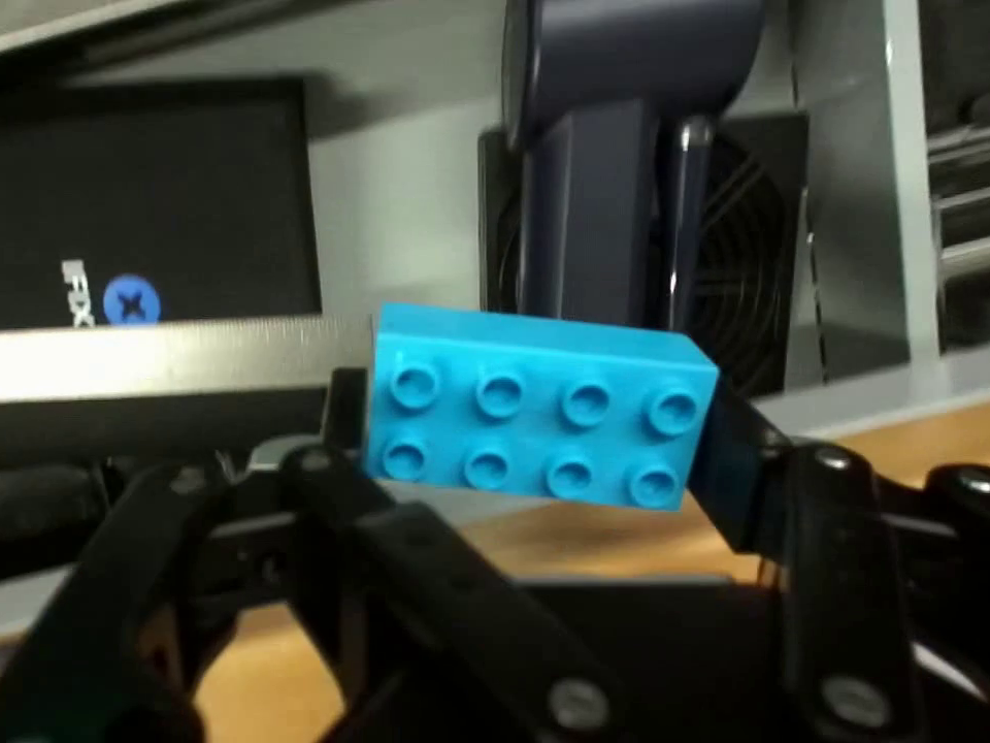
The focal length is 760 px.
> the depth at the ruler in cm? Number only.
28.3
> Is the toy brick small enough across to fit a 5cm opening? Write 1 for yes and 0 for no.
1
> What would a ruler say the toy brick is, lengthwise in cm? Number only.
6.5
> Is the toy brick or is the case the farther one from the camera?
case
